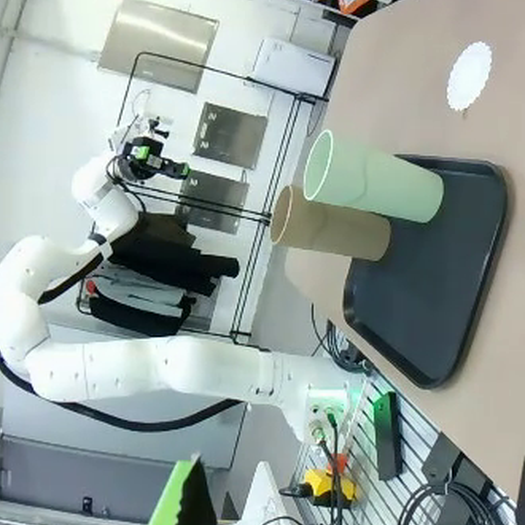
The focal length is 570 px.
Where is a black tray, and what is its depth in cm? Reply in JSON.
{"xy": [411, 303], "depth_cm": 71.9}
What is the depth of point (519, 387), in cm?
50.7
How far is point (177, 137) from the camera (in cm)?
425.5
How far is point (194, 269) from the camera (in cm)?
429.8
